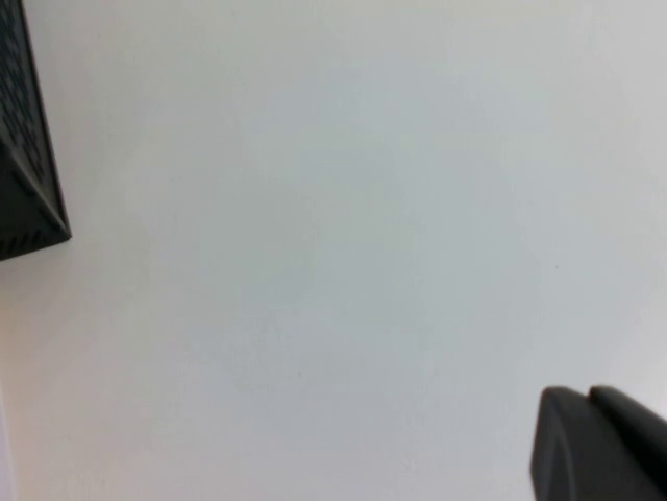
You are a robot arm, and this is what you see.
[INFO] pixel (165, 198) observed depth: 0.405 metres
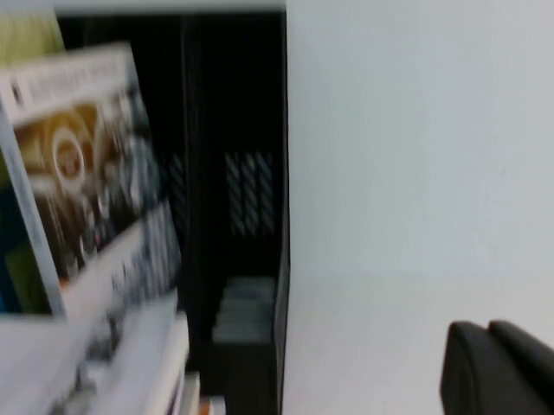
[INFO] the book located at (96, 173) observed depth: 0.421 metres
